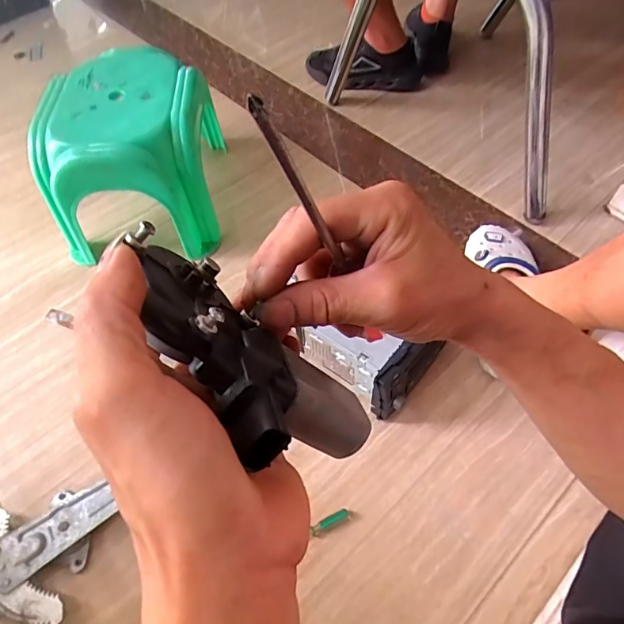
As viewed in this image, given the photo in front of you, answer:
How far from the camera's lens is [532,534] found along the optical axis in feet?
1.96

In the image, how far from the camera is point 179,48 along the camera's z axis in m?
1.13

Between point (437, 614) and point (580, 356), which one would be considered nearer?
point (580, 356)

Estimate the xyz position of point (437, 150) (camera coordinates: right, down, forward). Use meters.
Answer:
(0.266, -0.343, 0.981)

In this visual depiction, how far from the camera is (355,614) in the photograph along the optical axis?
1.786ft

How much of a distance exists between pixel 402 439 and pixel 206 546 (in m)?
0.56

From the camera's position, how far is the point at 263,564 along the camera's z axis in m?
0.15

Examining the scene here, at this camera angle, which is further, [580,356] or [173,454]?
[580,356]

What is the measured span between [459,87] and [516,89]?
0.23m

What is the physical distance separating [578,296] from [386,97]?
73.4 centimetres

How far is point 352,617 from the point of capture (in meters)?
0.54

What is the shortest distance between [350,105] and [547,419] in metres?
0.93

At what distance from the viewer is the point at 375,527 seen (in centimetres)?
59.8

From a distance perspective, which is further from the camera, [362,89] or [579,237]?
[362,89]

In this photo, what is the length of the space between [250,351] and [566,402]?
0.20 m

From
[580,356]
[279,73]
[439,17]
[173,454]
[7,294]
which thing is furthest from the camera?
[279,73]

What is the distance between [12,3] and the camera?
1.18m

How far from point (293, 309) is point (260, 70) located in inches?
40.72

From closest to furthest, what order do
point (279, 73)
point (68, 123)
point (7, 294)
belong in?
1. point (68, 123)
2. point (7, 294)
3. point (279, 73)

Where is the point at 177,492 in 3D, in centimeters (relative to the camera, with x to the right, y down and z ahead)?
(-4.0, 5.3, 13.6)

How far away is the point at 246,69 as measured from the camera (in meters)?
1.10

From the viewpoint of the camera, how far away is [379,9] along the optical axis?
80.7 cm

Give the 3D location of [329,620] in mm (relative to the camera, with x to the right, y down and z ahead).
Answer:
(20, 358, 537)
